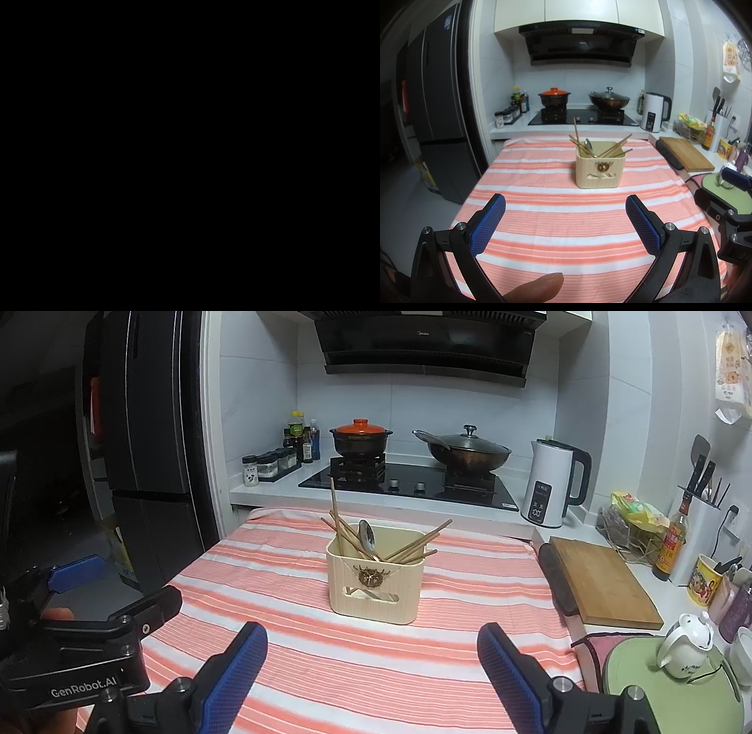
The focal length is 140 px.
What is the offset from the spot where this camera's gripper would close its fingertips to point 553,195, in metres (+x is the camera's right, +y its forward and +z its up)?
(-0.035, 0.304, -0.094)

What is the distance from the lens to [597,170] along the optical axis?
416mm

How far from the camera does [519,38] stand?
2.869 feet

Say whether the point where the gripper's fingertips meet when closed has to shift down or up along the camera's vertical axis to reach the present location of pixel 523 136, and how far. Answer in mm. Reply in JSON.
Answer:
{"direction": "up", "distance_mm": 133}

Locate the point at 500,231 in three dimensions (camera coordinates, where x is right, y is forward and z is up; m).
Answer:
(-0.170, 0.313, -0.203)

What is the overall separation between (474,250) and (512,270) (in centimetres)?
27.2

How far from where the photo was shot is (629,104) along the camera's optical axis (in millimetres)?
1170

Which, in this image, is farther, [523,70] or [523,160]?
[523,70]

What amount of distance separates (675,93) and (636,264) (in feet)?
3.16

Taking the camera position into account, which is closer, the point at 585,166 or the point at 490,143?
the point at 585,166

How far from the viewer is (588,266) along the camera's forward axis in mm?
237

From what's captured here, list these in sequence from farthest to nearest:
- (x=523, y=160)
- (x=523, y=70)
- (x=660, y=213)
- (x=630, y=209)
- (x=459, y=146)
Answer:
(x=523, y=70) → (x=459, y=146) → (x=523, y=160) → (x=660, y=213) → (x=630, y=209)

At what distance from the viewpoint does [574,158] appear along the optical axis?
24.18 inches

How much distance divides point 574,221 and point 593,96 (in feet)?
2.61

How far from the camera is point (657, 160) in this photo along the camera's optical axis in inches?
22.18

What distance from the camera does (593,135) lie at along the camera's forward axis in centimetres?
76.2

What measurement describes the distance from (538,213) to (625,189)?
0.29m

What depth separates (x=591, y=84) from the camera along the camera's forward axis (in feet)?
3.68

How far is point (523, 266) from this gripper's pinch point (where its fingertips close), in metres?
0.25

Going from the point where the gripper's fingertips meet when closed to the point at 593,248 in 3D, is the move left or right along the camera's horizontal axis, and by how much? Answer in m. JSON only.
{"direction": "right", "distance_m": 0.067}

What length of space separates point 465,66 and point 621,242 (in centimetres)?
98.9

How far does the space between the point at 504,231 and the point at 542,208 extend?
0.13m

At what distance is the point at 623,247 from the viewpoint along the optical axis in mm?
266

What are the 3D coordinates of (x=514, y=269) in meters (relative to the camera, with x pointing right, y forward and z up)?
(-0.111, 0.224, -0.254)

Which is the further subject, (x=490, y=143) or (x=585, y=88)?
(x=585, y=88)

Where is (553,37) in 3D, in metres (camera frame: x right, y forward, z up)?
(-0.086, 0.776, 0.840)

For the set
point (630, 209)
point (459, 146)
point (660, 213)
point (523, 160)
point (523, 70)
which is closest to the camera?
point (630, 209)
